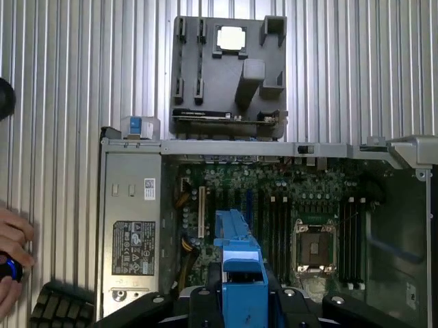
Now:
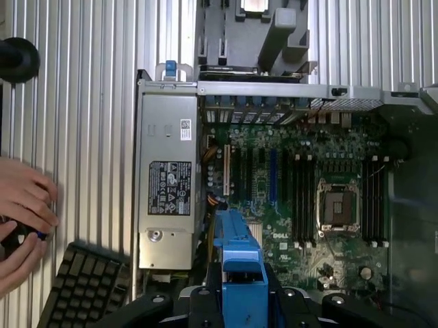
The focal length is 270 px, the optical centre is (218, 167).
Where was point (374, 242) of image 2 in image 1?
[350, 284]
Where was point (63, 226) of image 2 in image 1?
[39, 266]
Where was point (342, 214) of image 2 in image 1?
[319, 255]
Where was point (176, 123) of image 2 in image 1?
[140, 182]
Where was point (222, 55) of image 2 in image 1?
[198, 95]
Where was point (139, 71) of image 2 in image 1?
[102, 129]
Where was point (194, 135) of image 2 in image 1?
[158, 194]
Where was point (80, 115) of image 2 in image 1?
[56, 153]
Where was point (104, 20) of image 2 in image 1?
[80, 57]
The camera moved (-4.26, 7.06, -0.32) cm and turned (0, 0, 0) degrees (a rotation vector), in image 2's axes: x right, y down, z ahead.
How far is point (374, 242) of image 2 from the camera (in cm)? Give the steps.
In image 1: (350, 284)
Lens distortion: small
With the camera's turn undone = (350, 284) rotated by (0, 0, 0) degrees = (350, 284)
Parallax in y = 284 - 242 = 42 px
Pixels from centre = 284 - 167 = 117 px
Depth = (focal length * move down - pixels from centre * move ahead) / parallax = (270 * 7.06 - 117 * (-0.32)) / 42 = (1906.2 - (-37.44)) / 42 = 1943.64 / 42 = 46.3 cm
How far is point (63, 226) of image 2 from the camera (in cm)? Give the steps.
In image 1: (39, 266)
Lens distortion: small
With the camera's turn undone = (39, 266) rotated by (0, 0, 0) degrees = (39, 266)
Parallax in y = 266 - 226 = 40 px
Pixels from centre = 266 - 167 = 99 px
Depth = (focal length * move down - pixels from centre * move ahead) / parallax = (270 * 7.06 - 99 * (-0.32)) / 40 = (1906.2 - (-31.68)) / 40 = 1937.88 / 40 = 48.4 cm
